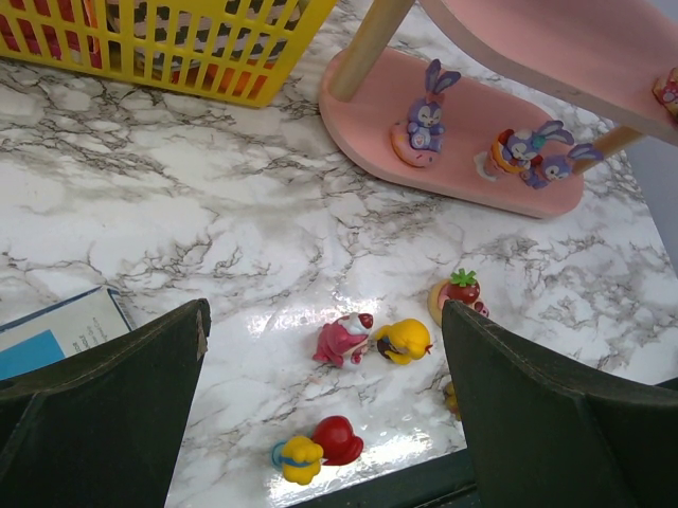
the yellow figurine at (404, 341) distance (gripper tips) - 22.4 cm
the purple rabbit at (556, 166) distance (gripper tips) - 44.5 cm
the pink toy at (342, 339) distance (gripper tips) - 18.9 cm
